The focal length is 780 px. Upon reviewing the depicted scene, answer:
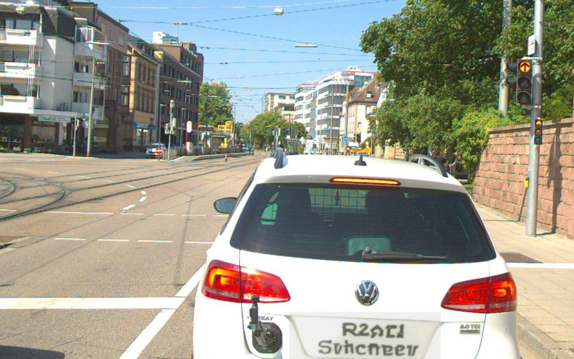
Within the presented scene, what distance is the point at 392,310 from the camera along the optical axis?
11.7 feet

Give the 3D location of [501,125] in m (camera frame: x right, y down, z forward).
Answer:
(5.95, -1.42, 21.35)

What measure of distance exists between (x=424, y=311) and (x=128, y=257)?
7.43 meters

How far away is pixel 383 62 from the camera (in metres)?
28.2

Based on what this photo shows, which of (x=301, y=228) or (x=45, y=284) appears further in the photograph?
(x=45, y=284)

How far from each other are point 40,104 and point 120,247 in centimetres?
6303

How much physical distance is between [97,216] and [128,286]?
26.6 feet

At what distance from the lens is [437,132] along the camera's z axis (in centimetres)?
3891

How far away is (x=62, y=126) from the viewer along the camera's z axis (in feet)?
242

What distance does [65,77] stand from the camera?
7383 cm

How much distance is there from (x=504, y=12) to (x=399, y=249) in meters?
21.8

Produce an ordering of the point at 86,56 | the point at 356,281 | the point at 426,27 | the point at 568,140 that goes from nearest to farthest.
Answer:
the point at 356,281 < the point at 568,140 < the point at 426,27 < the point at 86,56

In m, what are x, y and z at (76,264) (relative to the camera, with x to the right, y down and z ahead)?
(-2.62, 1.00, 10.00)

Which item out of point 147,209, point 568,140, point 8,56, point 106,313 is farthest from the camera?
point 8,56

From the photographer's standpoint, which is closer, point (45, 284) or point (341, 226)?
point (341, 226)

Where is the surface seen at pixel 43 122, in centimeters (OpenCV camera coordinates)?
(-2226, -502, 7295)

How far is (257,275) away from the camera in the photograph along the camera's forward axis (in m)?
4.36

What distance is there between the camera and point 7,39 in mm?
69169

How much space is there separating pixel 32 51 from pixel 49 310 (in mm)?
68163

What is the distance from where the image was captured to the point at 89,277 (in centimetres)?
892

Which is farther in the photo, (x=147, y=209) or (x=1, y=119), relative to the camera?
(x=1, y=119)

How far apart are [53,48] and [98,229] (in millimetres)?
60879

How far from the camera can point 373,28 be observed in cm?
2763
